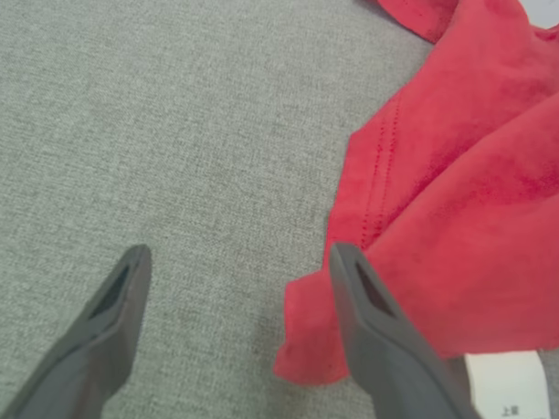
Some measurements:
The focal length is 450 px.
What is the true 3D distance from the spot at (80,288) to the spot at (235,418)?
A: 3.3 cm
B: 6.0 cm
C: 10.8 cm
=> B
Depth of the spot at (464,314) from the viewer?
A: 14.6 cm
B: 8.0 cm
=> A
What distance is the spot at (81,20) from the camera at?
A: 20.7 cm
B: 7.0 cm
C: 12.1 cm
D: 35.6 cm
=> A
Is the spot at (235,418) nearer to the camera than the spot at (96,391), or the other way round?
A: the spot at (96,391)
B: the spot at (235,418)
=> A
